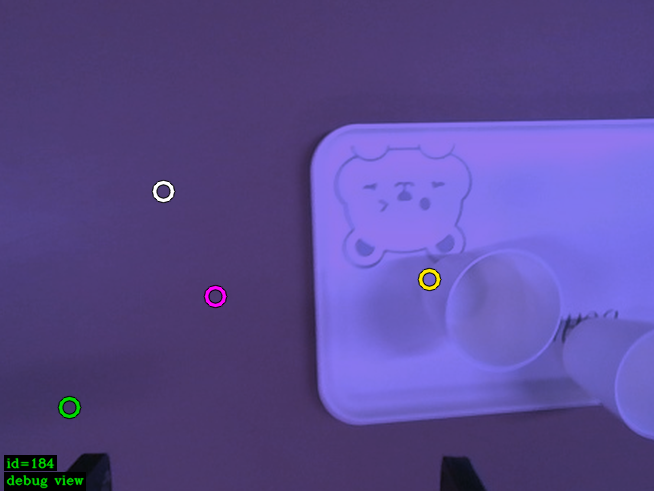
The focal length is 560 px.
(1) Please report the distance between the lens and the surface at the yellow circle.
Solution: 41.9 cm.
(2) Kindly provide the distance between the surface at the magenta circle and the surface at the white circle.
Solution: 8.4 cm.
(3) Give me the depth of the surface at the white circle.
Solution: 39.9 cm.
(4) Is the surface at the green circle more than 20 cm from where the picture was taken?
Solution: Yes.
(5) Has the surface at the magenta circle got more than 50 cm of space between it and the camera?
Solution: No.
